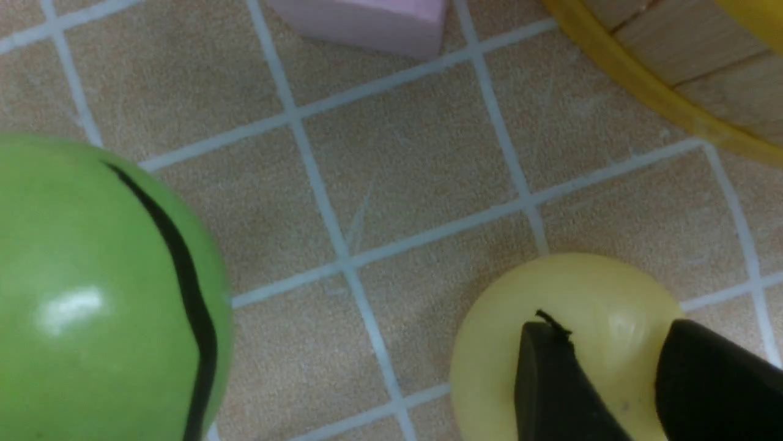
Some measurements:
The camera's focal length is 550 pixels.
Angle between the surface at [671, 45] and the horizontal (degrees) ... 89°
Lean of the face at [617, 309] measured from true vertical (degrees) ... 64°
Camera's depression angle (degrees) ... 87°
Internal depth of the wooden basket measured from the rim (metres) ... 0.043 m
